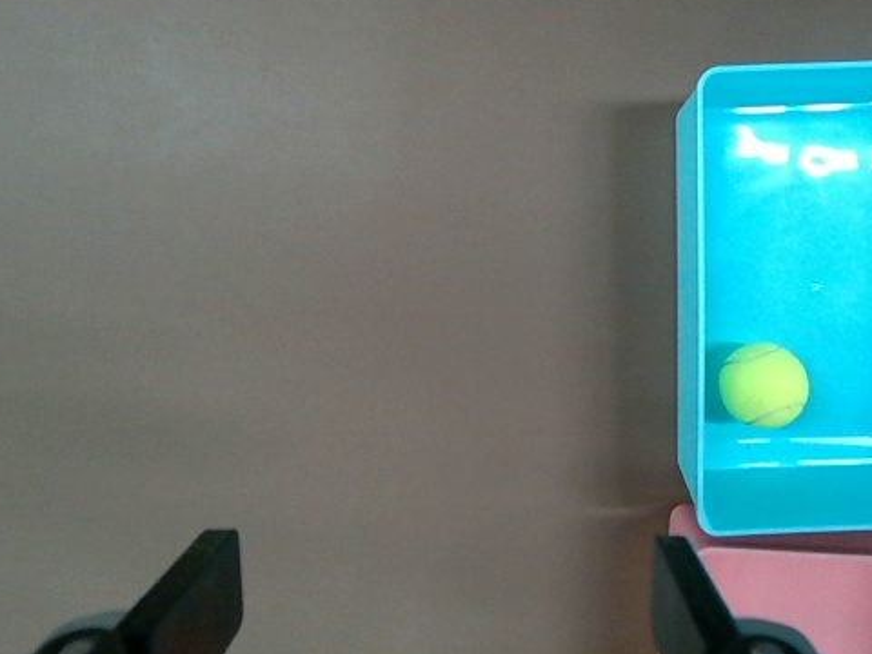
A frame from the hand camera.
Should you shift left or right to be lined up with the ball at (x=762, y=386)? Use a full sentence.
To reach the ball at (x=762, y=386), the hand has to go right.
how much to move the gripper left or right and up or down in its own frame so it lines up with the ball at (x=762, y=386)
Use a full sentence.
The in-plane displacement from the gripper axis to the ball at (x=762, y=386) amounts to 21.2 cm right and 5.1 cm down.
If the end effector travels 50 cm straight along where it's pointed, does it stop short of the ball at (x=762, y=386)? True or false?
False.
